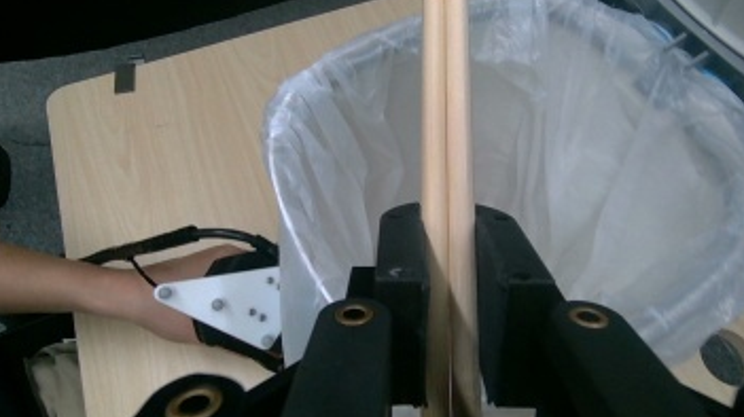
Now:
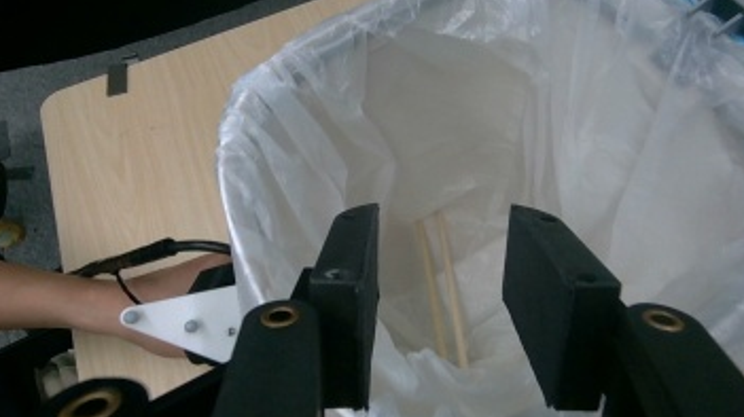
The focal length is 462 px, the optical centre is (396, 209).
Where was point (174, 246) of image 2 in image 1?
[197, 233]
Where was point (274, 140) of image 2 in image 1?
[313, 136]
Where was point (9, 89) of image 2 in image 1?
out of view
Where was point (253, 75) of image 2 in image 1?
[297, 78]
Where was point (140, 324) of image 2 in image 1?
[173, 301]
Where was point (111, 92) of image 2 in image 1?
[118, 90]
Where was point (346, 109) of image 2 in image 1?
[371, 113]
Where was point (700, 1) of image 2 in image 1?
[675, 39]
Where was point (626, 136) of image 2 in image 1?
[610, 150]
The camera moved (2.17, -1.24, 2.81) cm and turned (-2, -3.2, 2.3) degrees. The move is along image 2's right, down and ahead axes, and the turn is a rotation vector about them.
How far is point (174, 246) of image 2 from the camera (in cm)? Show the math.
In image 1: (197, 233)
Lens distortion: small
Without the rotation = (197, 233) rotated by (2, 3.2, -2.3) degrees = (228, 224)
Parallax in x = 228 − 174 = 54 px
Pixels from centre = 228 − 396 = -168 px
Depth = (focal length × move right − pixels from centre × move ahead) ÷ parallax = (462 × 2.17 − (-168) × 2.81) ÷ 54 = (1002.54 − (-472.08)) ÷ 54 = 1474.62 ÷ 54 = 27.3 cm
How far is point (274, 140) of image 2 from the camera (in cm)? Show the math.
In image 1: (313, 136)
Lens distortion: small
Without the rotation = (313, 136) rotated by (2, 3.2, -2.3) degrees = (336, 123)
Parallax in x = 336 − 274 = 62 px
Pixels from centre = 336 − 396 = -60 px
Depth = (focal length × move right − pixels from centre × move ahead) ÷ parallax = (462 × 2.17 − (-60) × 2.81) ÷ 62 = (1002.54 − (-168.6)) ÷ 62 = 1171.14 ÷ 62 = 18.9 cm
